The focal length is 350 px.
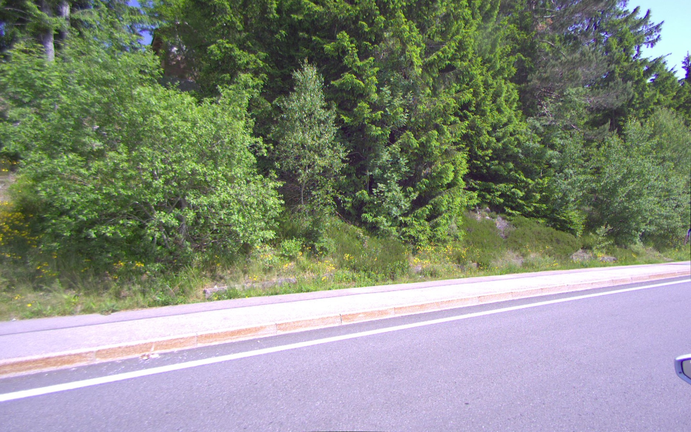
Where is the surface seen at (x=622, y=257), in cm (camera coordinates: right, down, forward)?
(1178, 160, 1520)

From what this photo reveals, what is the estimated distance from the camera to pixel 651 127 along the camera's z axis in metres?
20.8

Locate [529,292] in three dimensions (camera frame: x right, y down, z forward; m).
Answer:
(3.88, 1.52, 7.56)

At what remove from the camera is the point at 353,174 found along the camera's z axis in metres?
12.2

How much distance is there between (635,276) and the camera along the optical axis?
993 cm

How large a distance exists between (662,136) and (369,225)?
1931 centimetres

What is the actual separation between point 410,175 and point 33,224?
10722 millimetres

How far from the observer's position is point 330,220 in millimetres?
9851

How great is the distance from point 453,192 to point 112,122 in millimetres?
11151

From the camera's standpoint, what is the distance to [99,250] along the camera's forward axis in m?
7.14

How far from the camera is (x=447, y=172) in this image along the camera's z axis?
41.4ft

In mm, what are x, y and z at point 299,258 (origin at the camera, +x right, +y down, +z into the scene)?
(-1267, 1004, 9257)

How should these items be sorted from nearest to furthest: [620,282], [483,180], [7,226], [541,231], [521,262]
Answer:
[7,226] < [620,282] < [521,262] < [541,231] < [483,180]

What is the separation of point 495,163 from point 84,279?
16.1 metres

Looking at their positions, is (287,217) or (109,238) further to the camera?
(287,217)

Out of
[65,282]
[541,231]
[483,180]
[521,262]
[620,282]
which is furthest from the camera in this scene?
[483,180]

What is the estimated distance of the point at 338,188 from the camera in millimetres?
11928

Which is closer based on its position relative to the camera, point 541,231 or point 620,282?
point 620,282

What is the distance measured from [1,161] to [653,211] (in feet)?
86.8

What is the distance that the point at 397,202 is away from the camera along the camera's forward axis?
12.4 meters

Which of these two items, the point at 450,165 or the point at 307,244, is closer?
the point at 307,244

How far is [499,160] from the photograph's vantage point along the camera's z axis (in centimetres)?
1764

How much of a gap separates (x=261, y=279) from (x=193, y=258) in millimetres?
1541
